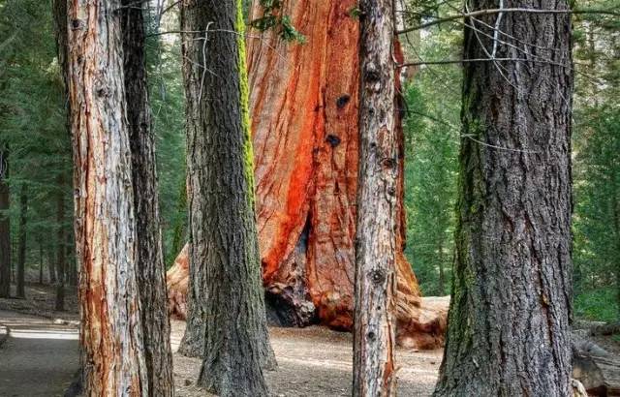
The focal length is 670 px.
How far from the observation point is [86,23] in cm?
464

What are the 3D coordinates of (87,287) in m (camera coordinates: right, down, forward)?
(-1.52, 0.60, 4.55)

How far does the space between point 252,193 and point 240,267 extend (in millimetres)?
1269

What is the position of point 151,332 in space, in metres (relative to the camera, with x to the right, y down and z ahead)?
(-1.34, 1.13, 5.62)

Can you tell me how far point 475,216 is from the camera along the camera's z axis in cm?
588

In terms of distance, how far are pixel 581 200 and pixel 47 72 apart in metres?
16.3

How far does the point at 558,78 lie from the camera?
570cm

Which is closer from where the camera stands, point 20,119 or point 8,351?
point 8,351

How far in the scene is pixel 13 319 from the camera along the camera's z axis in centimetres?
1725

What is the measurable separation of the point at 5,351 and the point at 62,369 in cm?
232

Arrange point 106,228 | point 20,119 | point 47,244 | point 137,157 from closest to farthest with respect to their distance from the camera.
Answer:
1. point 106,228
2. point 137,157
3. point 20,119
4. point 47,244

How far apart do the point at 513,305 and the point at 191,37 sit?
18.0ft

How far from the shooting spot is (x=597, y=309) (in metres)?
20.1

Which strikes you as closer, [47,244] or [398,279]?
[398,279]

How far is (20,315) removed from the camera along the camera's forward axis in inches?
748

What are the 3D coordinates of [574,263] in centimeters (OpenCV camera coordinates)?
(812, 200, 2041)

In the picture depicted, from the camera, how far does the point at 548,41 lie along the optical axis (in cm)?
571

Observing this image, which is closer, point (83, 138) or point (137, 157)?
point (83, 138)

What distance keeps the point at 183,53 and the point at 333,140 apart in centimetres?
553

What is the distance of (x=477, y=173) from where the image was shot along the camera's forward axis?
587cm

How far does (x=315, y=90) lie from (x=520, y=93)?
8643mm

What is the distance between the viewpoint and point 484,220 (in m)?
5.80

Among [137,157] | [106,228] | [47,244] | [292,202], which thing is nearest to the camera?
[106,228]
